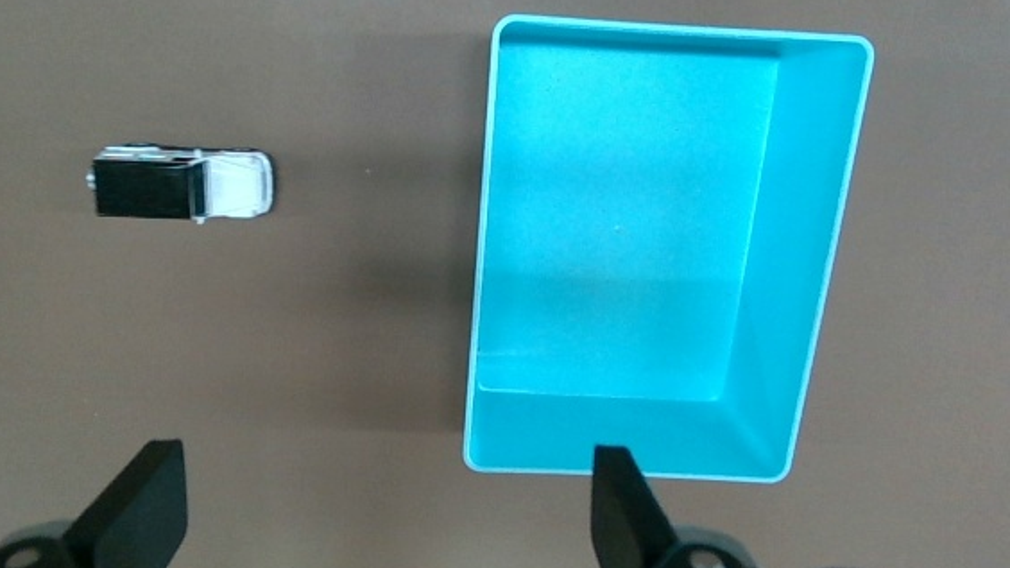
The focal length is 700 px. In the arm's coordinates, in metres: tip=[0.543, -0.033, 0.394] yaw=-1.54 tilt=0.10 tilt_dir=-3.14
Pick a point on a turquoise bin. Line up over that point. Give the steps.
Turquoise bin: pixel (670, 162)
Spot straight below the gripper: (423, 180)
Offset right in the image ≈ 0.195 m
Offset up in the image ≈ 0.012 m
Image right, in the arm's axes = (cos(yaw), sin(yaw)) = (cos(-1.54), sin(-1.54)) = (0.031, -1.000)
Image up, in the arm's axes = (-sin(yaw), cos(yaw)) = (1.000, 0.031)
Move = offset right × image right + offset up × image up = 0.195 × (0.031, -1.000) + 0.012 × (1.000, 0.031) = (0.018, -0.195) m
Target = tip + move = (0.543, -0.033) + (0.018, -0.195) = (0.561, -0.228) m
Distance to move = √(0.018² + (-0.195)²) = 0.196 m
Lined up before moving (within 0.02 m)? 0.196 ≥ 0.02, so no
